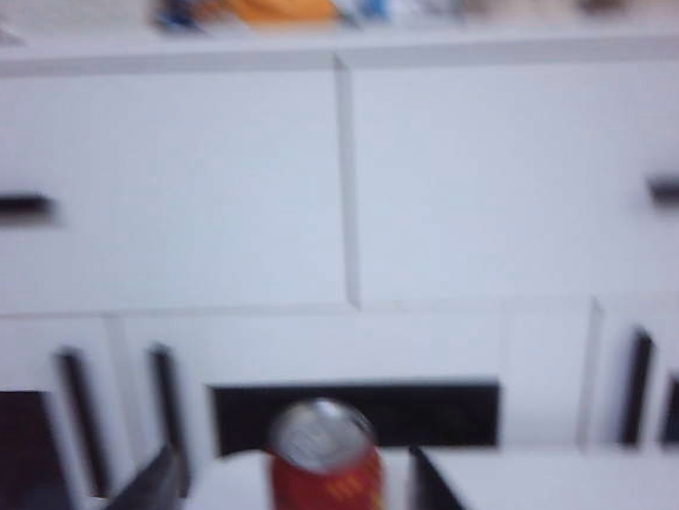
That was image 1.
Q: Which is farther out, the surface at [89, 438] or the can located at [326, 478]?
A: the surface at [89, 438]
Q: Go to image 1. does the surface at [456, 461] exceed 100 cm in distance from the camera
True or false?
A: false
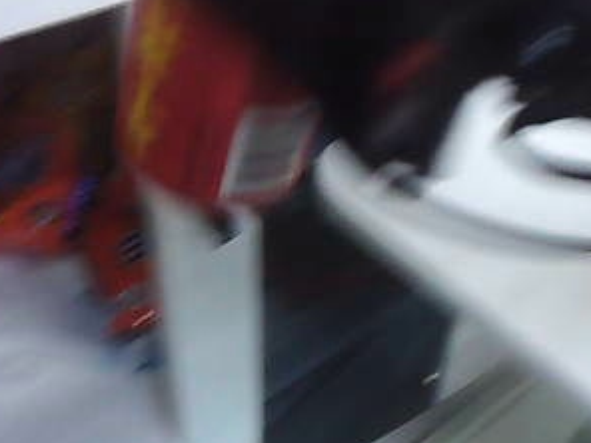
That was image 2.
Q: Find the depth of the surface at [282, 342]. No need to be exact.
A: 77 cm
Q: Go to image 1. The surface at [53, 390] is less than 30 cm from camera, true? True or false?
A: false
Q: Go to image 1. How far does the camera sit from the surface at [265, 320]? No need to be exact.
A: 45 cm
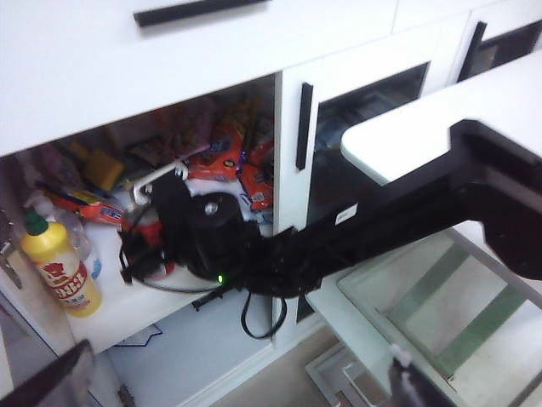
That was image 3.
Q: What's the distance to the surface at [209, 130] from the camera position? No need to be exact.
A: 89 cm
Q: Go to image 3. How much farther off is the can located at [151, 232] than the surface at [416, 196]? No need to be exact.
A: 18 cm
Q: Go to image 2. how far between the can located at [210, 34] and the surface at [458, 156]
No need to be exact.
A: 33 cm
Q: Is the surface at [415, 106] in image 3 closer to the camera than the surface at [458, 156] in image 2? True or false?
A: false
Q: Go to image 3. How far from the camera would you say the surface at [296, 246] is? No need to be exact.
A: 42 cm
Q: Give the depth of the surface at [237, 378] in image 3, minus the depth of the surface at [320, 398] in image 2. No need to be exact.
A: 21 cm
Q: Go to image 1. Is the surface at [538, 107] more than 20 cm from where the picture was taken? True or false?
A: true
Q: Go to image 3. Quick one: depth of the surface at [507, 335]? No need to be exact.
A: 74 cm
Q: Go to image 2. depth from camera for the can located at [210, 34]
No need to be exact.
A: 24 cm
